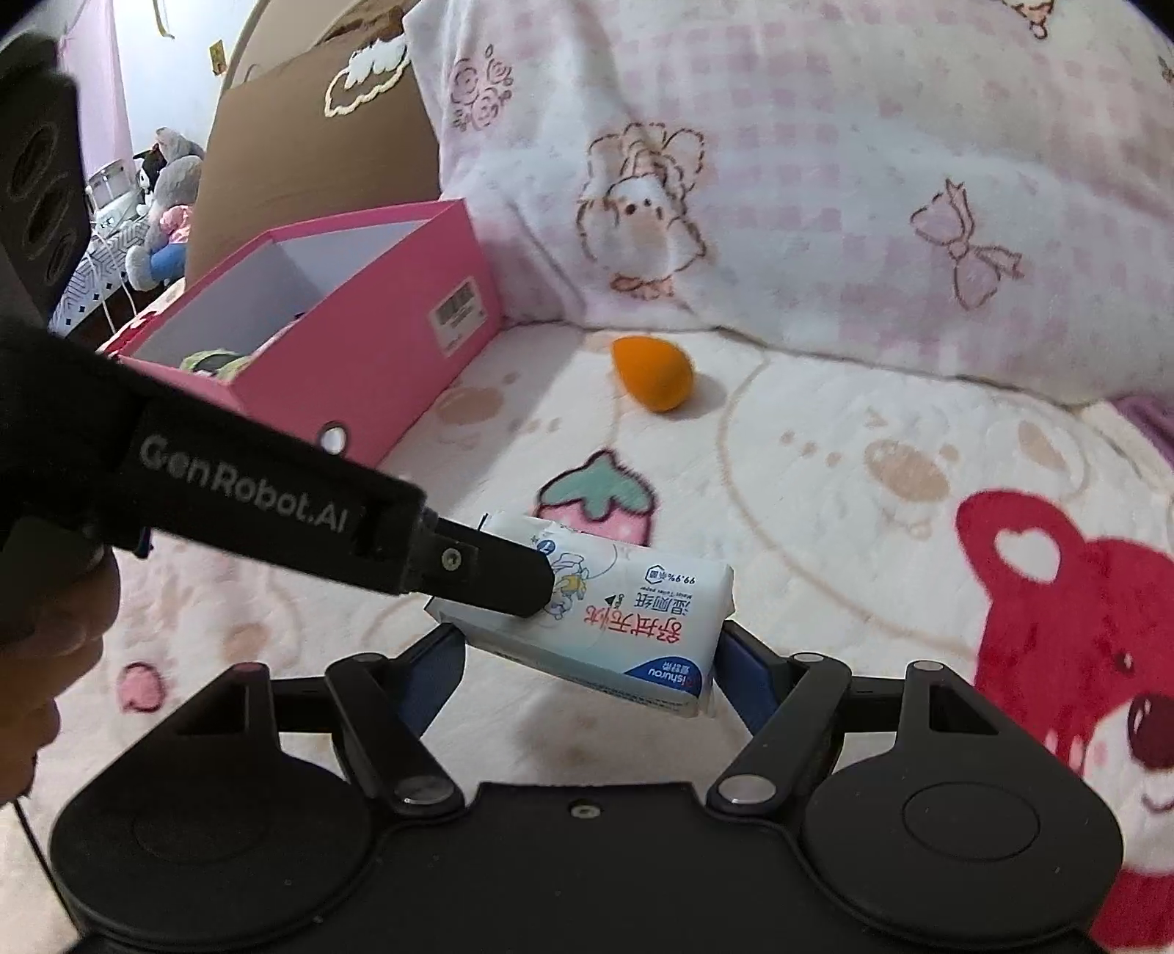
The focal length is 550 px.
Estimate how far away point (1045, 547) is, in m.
0.194
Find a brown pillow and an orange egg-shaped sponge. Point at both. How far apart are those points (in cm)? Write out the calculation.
Brown pillow: at (283, 164), depth ≈ 50.7 cm
Orange egg-shaped sponge: at (654, 369), depth ≈ 29.0 cm
Gap in the image plane ≈ 54.5 cm
Depth gap = 50.7 - 29.0 = 21.7 cm
Straight-line distance = √(gap in the image plane² + depth gap²) = √(54.5² + 21.7²) = 58.7 cm
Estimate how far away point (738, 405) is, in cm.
29.7
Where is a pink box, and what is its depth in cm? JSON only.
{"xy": [356, 316], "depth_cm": 27.9}
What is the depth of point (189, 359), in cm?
33.9
